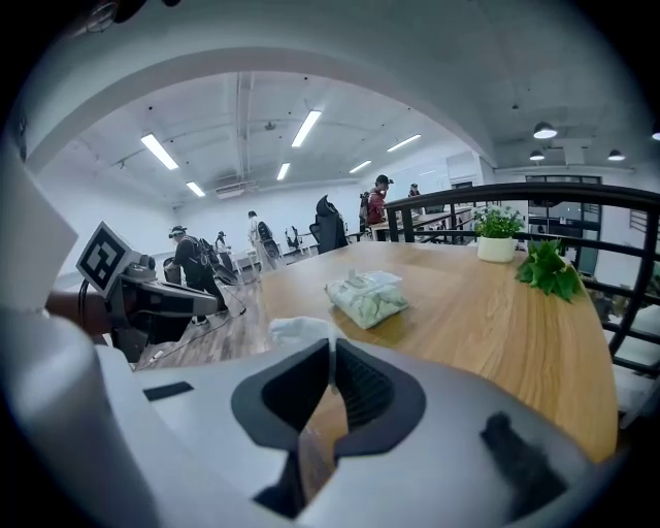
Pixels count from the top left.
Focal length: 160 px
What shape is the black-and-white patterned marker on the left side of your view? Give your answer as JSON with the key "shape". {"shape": "square"}
Judge whether the pack @ column 369, row 293 lies more than 0.69 m away from the camera. No.
How far is the point at column 386, row 248 from the pack @ column 369, row 293 (metres)? Number only. 0.632
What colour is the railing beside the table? The railing is black.
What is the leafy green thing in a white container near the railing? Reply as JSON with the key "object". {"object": "potted plant"}
